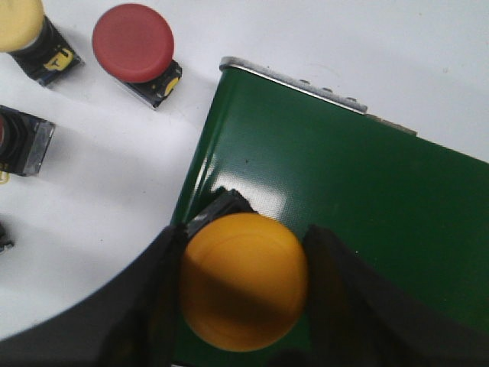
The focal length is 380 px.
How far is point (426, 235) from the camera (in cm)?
20.9
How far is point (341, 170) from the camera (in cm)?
20.2
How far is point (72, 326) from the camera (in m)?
0.067
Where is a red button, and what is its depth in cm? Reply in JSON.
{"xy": [133, 37], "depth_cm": 18.3}
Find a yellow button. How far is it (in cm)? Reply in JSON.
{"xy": [243, 273], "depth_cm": 10.4}
